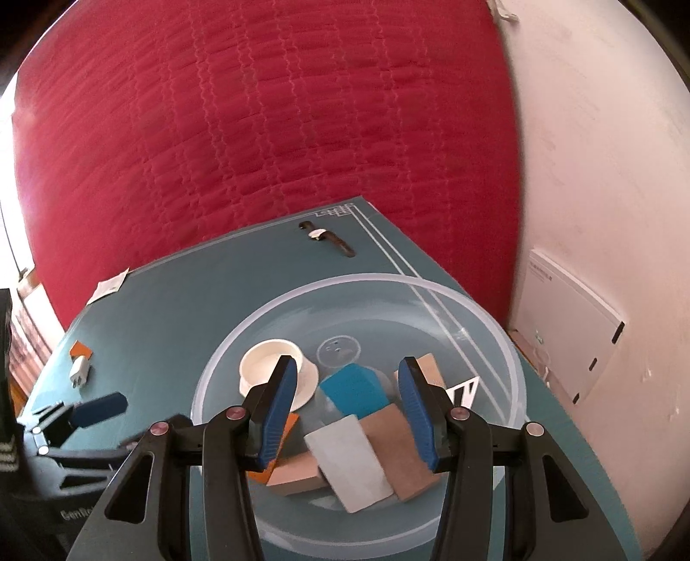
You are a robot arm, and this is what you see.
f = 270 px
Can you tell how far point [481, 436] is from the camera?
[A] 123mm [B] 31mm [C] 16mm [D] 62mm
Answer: D
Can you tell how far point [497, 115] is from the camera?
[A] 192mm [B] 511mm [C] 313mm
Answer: B
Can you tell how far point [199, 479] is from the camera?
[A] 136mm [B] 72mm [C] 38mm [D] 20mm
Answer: A
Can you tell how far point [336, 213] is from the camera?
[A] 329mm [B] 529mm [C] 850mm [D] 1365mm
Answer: B
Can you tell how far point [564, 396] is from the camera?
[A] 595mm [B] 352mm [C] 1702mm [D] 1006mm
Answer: A
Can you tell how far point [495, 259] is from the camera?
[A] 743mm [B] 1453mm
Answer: A
